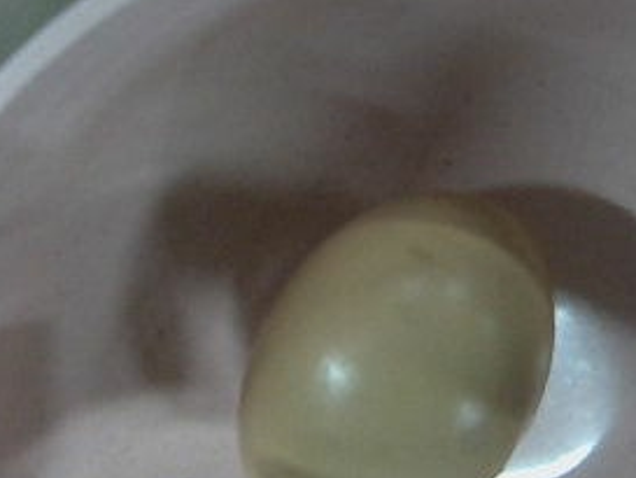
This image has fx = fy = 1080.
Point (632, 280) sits 0.173 m from the camera.
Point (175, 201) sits 0.164 m from the camera.
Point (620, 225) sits 0.169 m from the camera.
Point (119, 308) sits 0.167 m from the camera.
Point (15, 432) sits 0.152 m from the camera.
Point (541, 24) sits 0.146 m from the camera.
